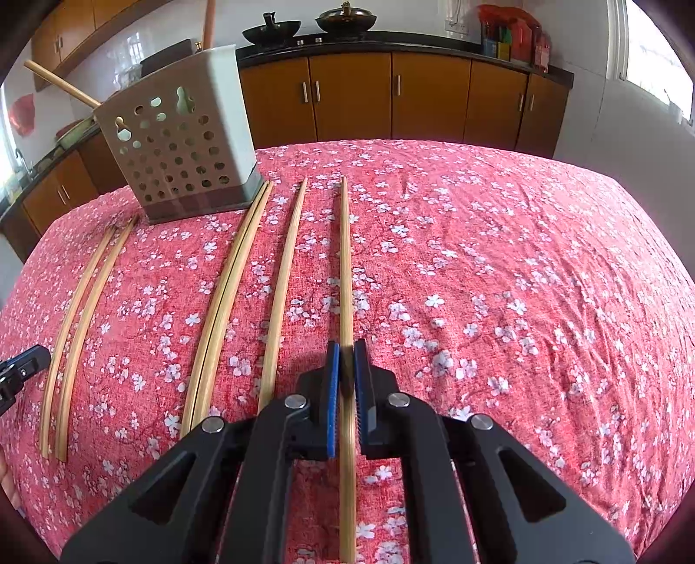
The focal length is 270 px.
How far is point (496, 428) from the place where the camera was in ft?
0.195

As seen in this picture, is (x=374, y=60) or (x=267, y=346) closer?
(x=267, y=346)

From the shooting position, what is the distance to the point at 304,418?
0.072 metres

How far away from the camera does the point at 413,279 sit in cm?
16.2

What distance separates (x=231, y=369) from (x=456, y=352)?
4.68 inches

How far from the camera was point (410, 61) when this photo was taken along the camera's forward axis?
0.924 meters

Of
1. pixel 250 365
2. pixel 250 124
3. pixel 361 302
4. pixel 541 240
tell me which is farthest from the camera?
pixel 250 124

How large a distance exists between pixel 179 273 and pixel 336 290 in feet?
0.405

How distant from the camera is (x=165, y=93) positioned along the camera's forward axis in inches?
4.97

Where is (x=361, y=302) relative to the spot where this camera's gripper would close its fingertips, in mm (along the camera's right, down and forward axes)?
(7, -25, 24)

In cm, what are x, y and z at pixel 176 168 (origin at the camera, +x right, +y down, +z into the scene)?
(-14.9, -9.9, 18.4)

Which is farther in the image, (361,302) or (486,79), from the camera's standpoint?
(486,79)

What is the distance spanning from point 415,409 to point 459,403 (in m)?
0.057

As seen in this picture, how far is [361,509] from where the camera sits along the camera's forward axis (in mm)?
83

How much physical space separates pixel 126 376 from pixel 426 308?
19.5 centimetres

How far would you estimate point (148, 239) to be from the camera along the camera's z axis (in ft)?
0.693

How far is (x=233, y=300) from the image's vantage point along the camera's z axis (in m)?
0.156

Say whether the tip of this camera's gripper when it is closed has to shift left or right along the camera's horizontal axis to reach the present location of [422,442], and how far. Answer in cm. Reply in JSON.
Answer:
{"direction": "right", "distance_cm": 1.8}

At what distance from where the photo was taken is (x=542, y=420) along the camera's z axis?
0.097m

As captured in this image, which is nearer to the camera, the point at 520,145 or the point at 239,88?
the point at 239,88

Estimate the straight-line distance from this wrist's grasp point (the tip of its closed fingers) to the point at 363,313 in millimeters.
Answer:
28

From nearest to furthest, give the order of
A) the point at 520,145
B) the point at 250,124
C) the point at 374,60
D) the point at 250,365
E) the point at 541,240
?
the point at 250,365
the point at 541,240
the point at 374,60
the point at 250,124
the point at 520,145

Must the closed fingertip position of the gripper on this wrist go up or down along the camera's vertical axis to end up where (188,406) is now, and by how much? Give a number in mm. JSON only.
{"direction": "down", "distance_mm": 28}

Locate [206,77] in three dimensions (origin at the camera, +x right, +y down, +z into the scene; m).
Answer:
(-0.098, -0.142, 0.126)

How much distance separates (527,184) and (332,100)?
3.800 ft

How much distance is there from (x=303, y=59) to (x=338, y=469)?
1365 millimetres

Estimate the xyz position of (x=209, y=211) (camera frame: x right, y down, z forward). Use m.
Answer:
(-0.129, -0.066, 0.223)
